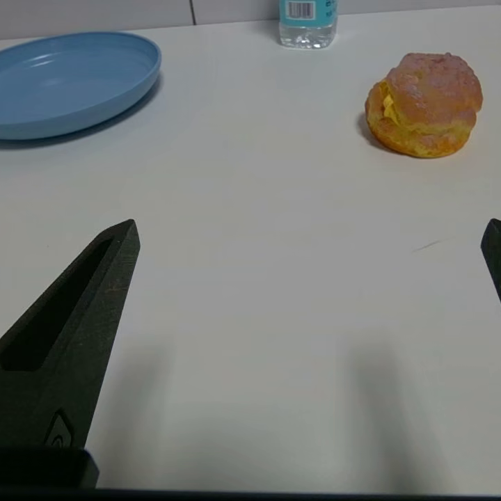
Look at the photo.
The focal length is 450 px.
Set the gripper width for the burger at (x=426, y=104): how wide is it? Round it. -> Approximately 8 cm.
